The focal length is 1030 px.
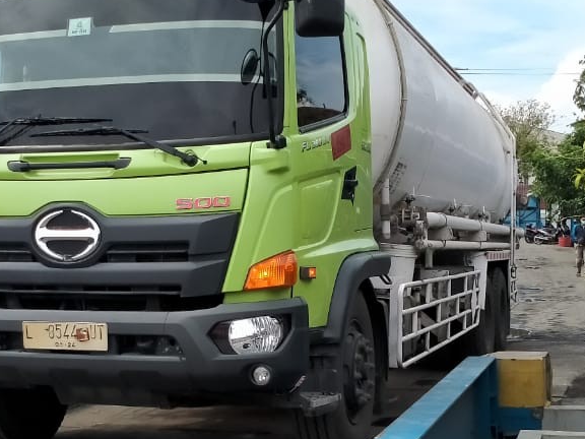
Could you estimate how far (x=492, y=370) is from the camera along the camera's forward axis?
7.04 metres

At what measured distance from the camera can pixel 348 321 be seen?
542 cm

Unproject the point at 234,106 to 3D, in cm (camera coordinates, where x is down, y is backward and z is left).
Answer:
(-54, -497, 28)

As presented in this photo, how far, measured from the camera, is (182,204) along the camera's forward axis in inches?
185

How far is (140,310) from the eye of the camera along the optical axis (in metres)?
4.78

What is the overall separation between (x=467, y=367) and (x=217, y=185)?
2.71m

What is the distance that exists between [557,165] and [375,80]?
83.6 ft

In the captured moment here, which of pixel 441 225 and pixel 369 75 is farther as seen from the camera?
pixel 441 225

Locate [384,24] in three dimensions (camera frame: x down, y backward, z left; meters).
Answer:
(-1.33, -7.21, -0.62)

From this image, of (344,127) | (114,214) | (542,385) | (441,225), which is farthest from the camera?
(441,225)

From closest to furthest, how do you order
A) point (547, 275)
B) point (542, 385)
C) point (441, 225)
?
1. point (542, 385)
2. point (441, 225)
3. point (547, 275)

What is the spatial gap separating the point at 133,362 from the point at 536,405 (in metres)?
3.42

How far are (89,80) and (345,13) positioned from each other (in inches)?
63.8

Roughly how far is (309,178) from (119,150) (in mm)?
991

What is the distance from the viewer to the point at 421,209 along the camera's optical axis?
7784mm

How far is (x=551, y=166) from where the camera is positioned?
31.6 metres

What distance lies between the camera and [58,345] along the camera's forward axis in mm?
4750

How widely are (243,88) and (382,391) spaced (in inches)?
88.0

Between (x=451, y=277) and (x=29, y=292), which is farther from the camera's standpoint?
(x=451, y=277)

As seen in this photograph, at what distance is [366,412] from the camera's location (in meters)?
5.72

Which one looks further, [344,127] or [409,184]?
[409,184]

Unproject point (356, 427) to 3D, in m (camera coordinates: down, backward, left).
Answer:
(1.14, -5.58, -0.35)

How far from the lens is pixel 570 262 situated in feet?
112
